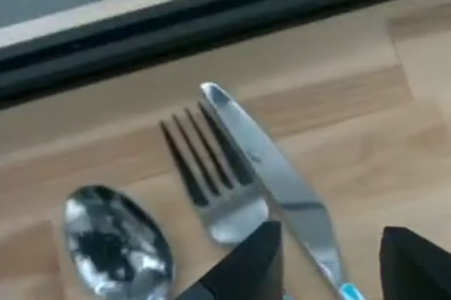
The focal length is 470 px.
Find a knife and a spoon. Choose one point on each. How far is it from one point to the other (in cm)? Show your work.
Knife: at (303, 211), depth ≈ 20.6 cm
Spoon: at (115, 240), depth ≈ 19.5 cm
Offset in the image plane ≈ 8.0 cm
Depth offset = 20.6 - 19.5 = 1.1 cm
Straight-line distance = sqrt(offset in the image plane^2 + depth offset^2) = sqrt(8.0^2 + 1.1^2) = 8.1 cm
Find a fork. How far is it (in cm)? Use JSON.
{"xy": [226, 193], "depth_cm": 20.7}
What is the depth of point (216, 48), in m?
0.224
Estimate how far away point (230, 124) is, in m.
0.214
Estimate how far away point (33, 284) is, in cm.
20.1
